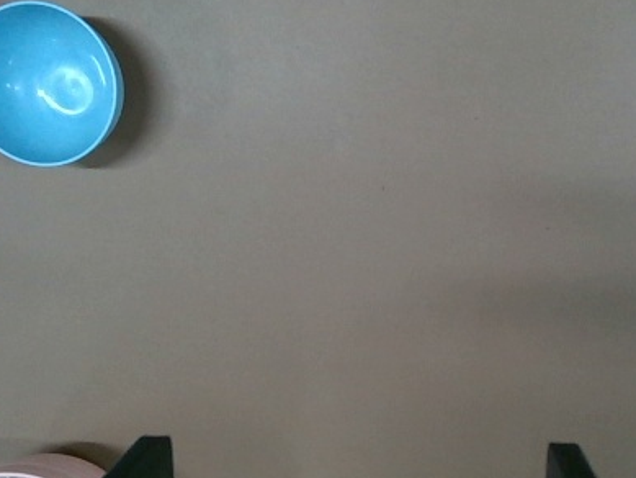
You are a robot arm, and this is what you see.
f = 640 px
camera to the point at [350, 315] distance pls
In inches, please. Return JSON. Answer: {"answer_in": 24.1}
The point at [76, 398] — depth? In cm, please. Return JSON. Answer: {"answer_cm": 66.9}
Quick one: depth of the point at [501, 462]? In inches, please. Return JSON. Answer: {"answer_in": 24.3}
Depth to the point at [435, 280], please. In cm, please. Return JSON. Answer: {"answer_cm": 59.4}
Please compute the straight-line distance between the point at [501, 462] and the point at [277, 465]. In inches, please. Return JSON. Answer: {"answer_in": 8.9}
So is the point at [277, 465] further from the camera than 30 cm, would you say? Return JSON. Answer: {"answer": true}
